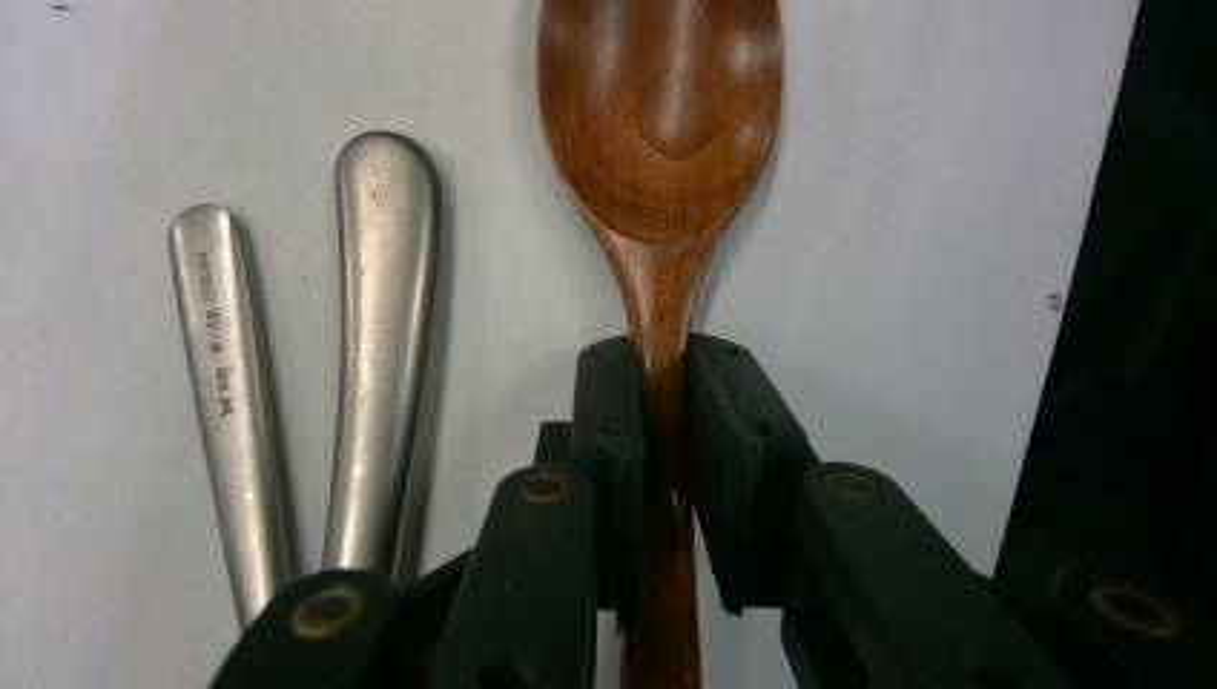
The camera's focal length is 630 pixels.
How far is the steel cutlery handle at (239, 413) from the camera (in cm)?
11.5
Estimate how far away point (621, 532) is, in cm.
7.2
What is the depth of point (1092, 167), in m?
0.117
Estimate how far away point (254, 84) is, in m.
0.116
